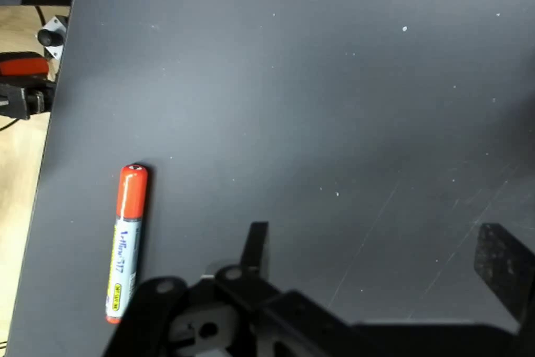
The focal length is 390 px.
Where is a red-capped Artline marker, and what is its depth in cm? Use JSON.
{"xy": [129, 226], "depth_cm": 28.9}
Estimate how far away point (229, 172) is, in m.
0.287
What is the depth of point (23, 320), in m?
0.331
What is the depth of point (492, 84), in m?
0.266
